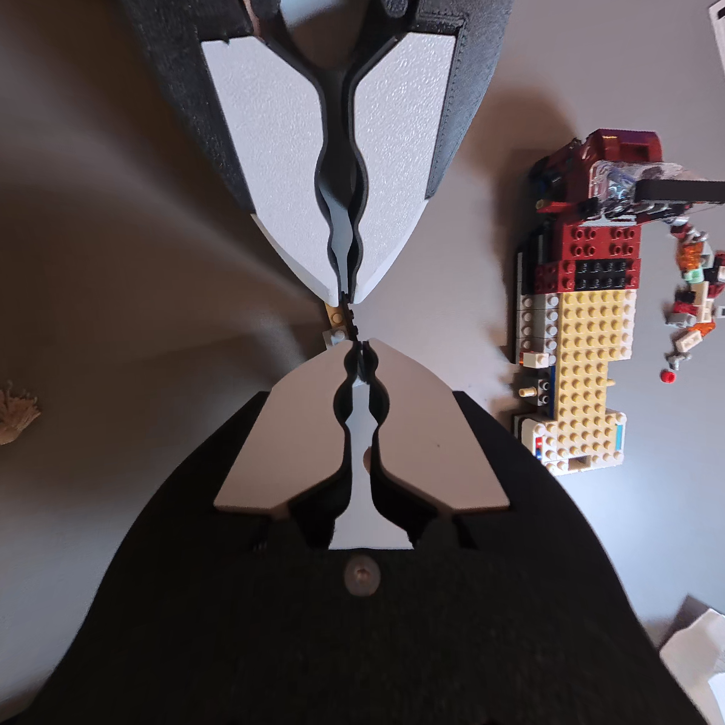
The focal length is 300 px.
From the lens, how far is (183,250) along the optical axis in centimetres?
14.3

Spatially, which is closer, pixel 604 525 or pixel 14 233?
pixel 14 233

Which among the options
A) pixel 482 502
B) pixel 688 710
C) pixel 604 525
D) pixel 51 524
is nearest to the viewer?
pixel 688 710

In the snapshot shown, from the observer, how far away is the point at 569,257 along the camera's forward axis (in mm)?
155

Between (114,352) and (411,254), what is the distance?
154mm

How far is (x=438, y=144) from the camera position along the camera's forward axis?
0.10m

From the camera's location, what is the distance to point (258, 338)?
15.5cm

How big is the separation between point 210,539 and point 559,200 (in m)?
0.20

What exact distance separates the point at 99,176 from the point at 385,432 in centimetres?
16.4

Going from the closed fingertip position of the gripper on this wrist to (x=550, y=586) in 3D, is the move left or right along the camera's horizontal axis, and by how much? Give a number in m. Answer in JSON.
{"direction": "right", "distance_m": 0.032}

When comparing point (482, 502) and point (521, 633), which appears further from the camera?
point (482, 502)

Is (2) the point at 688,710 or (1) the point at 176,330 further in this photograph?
(1) the point at 176,330

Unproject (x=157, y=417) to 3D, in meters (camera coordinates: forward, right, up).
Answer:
(0.150, -0.102, -0.027)

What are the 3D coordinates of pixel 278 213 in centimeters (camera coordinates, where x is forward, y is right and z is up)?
(10.4, -2.9, 5.1)

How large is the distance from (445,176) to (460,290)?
6.0 centimetres

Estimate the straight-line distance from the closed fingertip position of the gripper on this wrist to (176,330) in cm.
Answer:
9.0

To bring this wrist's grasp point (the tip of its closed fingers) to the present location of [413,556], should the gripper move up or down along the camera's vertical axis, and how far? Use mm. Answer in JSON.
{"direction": "down", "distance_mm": 41}

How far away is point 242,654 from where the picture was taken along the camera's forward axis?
4.1 cm

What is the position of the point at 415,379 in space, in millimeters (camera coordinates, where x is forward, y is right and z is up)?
(101, 18, -6)

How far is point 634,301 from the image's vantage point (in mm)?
175

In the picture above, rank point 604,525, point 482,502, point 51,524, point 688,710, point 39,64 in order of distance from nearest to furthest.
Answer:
point 688,710 → point 482,502 → point 39,64 → point 51,524 → point 604,525

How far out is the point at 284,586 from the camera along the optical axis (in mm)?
48

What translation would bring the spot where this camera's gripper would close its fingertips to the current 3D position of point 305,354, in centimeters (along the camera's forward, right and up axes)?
(1.7, -3.0, -0.4)

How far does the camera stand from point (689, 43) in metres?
0.18

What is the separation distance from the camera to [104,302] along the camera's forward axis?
0.457 feet

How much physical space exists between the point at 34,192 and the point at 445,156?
6.62 inches

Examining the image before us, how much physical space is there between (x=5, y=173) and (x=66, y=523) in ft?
0.52
